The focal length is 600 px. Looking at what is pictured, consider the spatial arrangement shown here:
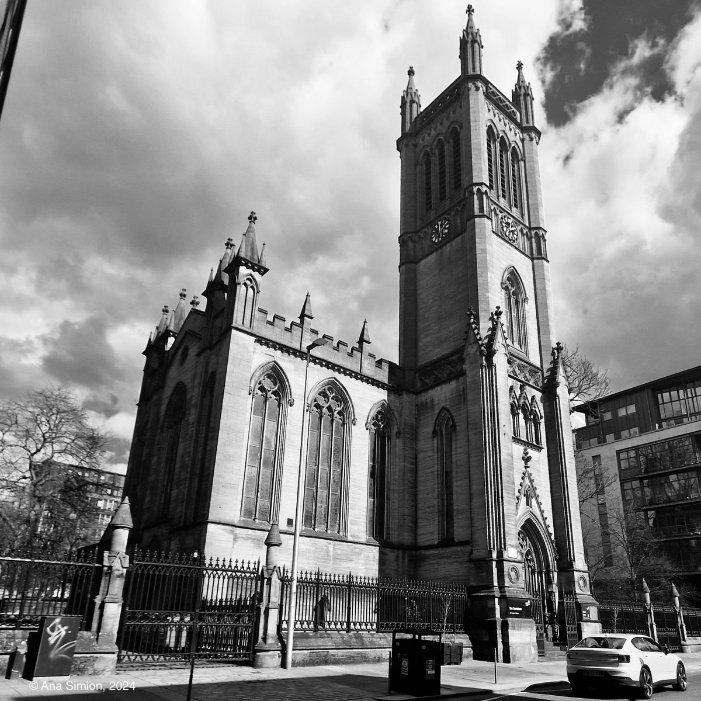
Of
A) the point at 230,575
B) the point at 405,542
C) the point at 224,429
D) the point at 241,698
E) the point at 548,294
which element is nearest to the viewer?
the point at 241,698

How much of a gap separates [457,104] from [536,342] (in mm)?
15959

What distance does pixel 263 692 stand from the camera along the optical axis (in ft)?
40.0

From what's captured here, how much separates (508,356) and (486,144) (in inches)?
560

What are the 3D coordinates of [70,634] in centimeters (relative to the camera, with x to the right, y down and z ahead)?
(-592, 600, 1274)

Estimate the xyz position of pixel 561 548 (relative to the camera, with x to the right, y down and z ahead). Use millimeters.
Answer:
(9859, 9259, 28125)

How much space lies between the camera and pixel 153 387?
110 feet

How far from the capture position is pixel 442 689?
13.6 meters

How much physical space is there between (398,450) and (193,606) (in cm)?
1348

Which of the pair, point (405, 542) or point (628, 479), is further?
point (628, 479)

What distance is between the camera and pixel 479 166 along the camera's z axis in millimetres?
34469

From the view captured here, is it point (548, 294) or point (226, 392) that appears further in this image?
point (548, 294)

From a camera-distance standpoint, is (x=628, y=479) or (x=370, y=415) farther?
(x=628, y=479)

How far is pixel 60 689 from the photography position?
1151cm

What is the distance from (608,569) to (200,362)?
39595 mm

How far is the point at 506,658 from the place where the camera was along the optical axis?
2138 cm

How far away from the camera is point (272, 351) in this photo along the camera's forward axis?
86.1 feet

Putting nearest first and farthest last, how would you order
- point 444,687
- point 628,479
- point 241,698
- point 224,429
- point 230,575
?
point 241,698 → point 444,687 → point 230,575 → point 224,429 → point 628,479

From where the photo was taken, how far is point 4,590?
642 inches

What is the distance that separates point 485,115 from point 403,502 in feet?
78.4

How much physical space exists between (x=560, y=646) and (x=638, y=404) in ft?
142

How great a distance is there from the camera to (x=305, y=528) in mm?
25109

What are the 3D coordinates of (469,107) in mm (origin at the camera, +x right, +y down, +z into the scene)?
(7166, -14666, 36312)
